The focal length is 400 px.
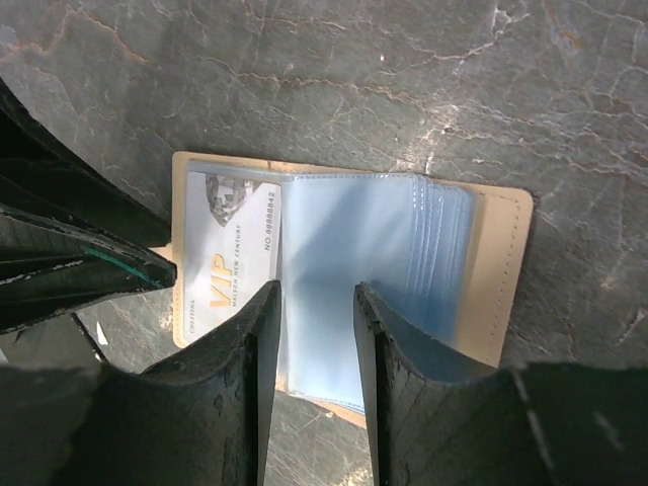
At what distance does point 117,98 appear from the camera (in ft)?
0.723

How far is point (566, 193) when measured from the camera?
11.9 cm

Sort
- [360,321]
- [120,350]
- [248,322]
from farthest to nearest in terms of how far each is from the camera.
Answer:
[120,350]
[360,321]
[248,322]

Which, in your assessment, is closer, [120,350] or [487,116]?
[487,116]

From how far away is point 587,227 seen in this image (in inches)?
4.61

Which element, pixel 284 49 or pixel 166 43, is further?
pixel 166 43

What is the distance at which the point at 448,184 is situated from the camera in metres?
0.136

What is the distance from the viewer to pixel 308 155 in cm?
16.3

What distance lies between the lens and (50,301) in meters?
0.165

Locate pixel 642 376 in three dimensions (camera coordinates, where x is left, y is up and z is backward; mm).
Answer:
(-27, -11, -33)

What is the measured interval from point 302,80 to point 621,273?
0.129 metres

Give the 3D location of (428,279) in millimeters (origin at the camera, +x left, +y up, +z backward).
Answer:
(-38, -13, -141)

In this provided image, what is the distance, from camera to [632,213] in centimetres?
11.1

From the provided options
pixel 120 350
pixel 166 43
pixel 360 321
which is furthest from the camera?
pixel 120 350

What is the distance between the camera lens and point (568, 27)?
4.42 inches

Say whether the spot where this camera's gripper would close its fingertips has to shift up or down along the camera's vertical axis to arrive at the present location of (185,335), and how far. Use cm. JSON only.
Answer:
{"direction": "down", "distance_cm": 3.2}

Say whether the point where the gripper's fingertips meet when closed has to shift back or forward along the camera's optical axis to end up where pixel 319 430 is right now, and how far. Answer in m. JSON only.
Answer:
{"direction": "forward", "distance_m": 0.033}

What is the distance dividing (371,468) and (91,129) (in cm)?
24.1

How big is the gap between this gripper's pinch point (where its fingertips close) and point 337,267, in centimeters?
1.5

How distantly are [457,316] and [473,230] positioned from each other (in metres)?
0.031

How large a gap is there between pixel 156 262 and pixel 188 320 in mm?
49

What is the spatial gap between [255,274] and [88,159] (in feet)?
0.479

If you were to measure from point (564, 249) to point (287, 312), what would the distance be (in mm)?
108

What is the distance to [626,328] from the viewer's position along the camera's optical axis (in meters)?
0.116

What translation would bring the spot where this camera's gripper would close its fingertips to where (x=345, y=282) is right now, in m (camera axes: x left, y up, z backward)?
(-0.011, 0.002, -0.009)

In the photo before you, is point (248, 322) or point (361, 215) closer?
point (248, 322)

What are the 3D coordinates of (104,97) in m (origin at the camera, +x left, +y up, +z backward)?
(0.126, 0.085, -0.227)
